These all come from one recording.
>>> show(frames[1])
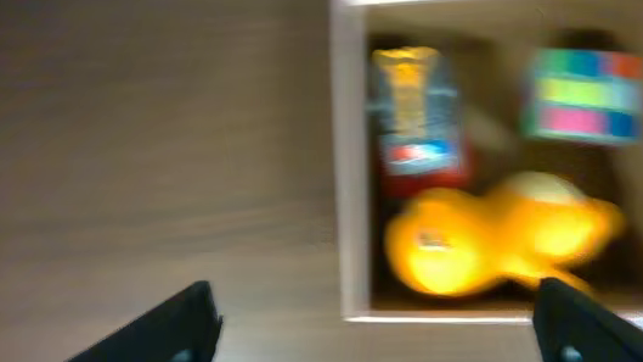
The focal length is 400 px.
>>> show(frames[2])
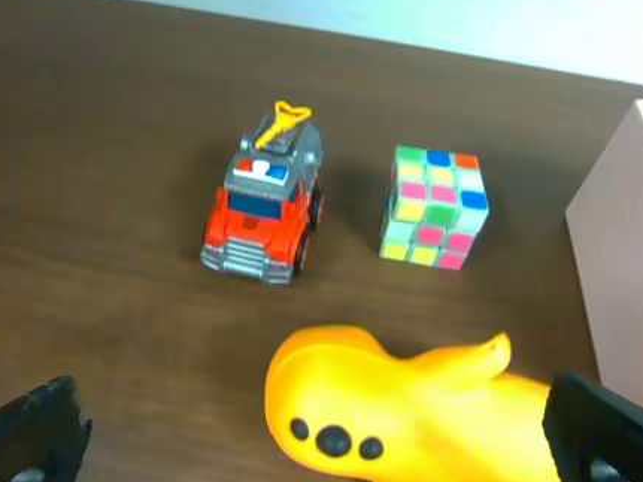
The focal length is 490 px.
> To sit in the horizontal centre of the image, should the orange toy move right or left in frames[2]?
left
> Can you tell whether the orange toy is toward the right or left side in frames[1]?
right
